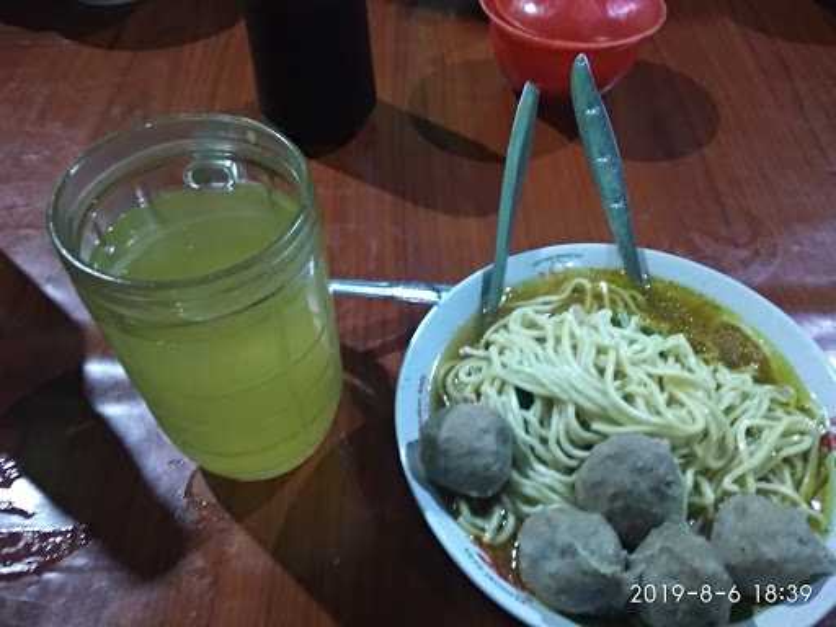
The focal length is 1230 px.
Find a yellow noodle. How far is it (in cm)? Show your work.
Position in the image: (626, 395)
Endpoints: (443, 369), (818, 448)
Size in the image = sqrt((818 - 443)^2 + (448 - 369)^2) = 383 px
Actual size: about 14.6 cm
Distance from the camera = focal length * actual size / size in the image = 1230 * 14.6 / 383 = 46.9 cm
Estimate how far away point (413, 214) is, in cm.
54.9
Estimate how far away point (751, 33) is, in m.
0.651
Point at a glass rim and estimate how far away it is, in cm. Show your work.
Position in the image: (193, 280)
Endpoints: (49, 227), (307, 182)
Size in the image = sqrt((307 - 49)^2 + (227 - 182)^2) = 262 px
Actual size: about 8.1 cm
Distance from the camera = focal length * actual size / size in the image = 1230 * 8.1 / 262 = 38.0 cm
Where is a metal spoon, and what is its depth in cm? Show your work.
Position in the image: (510, 198)
Endpoints: (485, 325), (531, 84)
Size in the image = sqrt((531 - 485)^2 + (325 - 84)^2) = 245 px
Actual size: about 9.5 cm
Distance from the camera = focal length * actual size / size in the image = 1230 * 9.5 / 245 = 47.7 cm
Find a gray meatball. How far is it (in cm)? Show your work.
Position in the image: (573, 562)
Endpoints: (526, 520), (622, 606)
Size in the image = sqrt((622 - 526)^2 + (606 - 520)^2) = 129 px
Actual size: about 4.2 cm
Distance from the camera = focal length * actual size / size in the image = 1230 * 4.2 / 129 = 40.0 cm
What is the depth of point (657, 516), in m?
0.410
